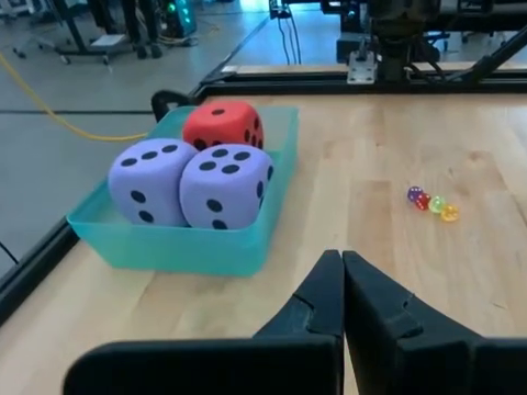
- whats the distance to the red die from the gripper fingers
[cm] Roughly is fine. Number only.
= 34
